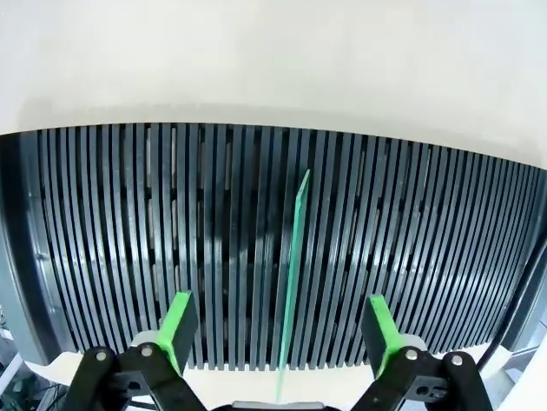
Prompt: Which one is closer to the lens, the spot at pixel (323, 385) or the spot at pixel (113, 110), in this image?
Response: the spot at pixel (113, 110)

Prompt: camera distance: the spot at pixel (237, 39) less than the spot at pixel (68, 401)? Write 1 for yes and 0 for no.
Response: 0

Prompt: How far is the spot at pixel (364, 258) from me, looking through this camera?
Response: 202 mm

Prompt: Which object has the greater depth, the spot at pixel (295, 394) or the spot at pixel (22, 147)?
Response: the spot at pixel (295, 394)

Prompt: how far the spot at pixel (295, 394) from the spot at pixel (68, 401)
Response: 240 mm

